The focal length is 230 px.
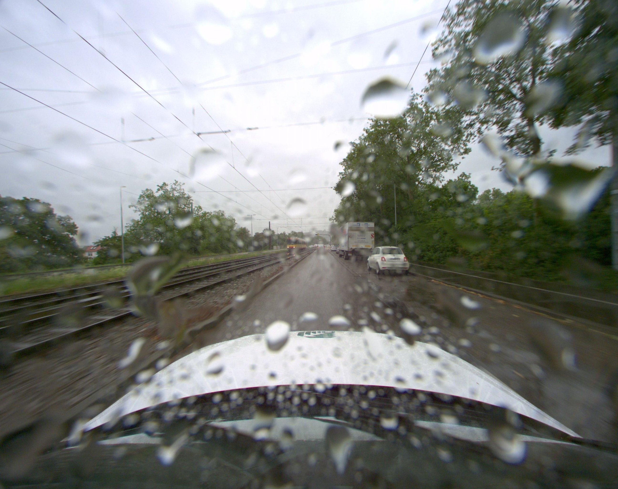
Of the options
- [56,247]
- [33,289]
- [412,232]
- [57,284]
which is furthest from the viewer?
[56,247]

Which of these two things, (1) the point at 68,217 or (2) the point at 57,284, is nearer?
(2) the point at 57,284

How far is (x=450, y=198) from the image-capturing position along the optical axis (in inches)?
938

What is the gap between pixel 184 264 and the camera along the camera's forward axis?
681 inches

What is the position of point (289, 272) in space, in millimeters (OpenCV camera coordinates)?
(-1361, 1633, 13168)

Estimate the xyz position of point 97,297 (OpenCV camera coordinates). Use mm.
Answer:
(-5932, 1460, 6350)

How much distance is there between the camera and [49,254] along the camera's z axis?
3328 centimetres

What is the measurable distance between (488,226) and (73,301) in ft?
58.5

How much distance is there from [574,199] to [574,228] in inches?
79.2

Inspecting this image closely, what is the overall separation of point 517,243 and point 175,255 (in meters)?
46.5

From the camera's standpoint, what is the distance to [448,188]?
23488 millimetres

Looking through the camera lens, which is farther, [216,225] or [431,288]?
[216,225]

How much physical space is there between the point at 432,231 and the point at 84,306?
19.2 m

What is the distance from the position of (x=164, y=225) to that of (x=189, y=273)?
106ft

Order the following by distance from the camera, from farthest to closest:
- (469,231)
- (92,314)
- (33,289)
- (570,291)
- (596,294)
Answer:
1. (469,231)
2. (33,289)
3. (570,291)
4. (596,294)
5. (92,314)

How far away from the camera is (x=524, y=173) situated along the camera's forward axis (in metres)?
10.7

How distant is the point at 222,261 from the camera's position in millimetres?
22784

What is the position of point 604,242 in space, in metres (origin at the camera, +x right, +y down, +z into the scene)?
(9.84, -0.02, 7.82)

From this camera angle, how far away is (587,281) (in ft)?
23.3

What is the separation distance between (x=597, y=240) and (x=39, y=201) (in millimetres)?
52994

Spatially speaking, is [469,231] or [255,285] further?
[469,231]

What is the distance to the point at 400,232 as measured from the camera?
24.8 meters

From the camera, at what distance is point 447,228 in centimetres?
1538
